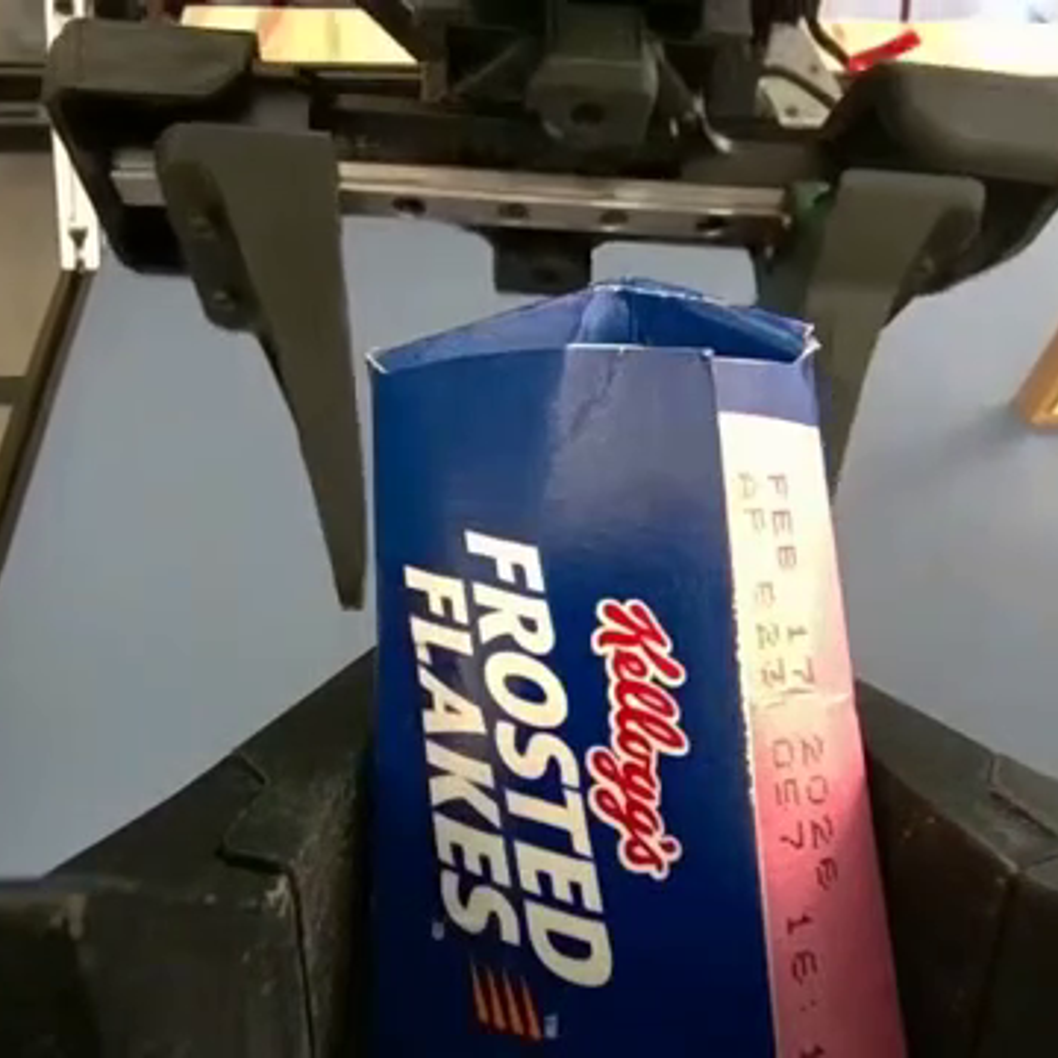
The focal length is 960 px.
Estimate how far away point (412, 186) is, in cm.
17.6
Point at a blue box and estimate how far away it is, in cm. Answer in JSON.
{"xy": [627, 909], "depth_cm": 6.8}
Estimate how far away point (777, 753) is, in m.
0.070
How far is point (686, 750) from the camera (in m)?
0.069
